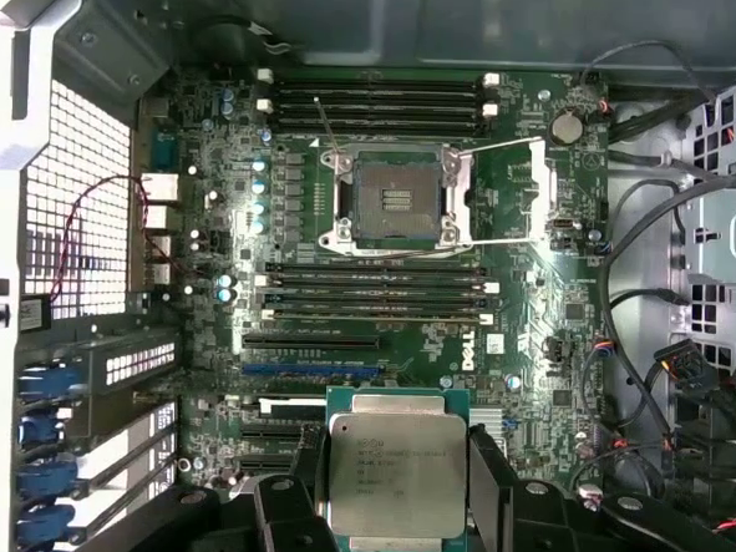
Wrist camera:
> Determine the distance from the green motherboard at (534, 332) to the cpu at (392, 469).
approx 8.3 inches
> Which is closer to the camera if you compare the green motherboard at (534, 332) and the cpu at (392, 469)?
It looks like the cpu is nearer.
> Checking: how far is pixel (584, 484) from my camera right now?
13.0 inches.
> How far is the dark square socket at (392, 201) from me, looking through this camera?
13.1 inches or so.
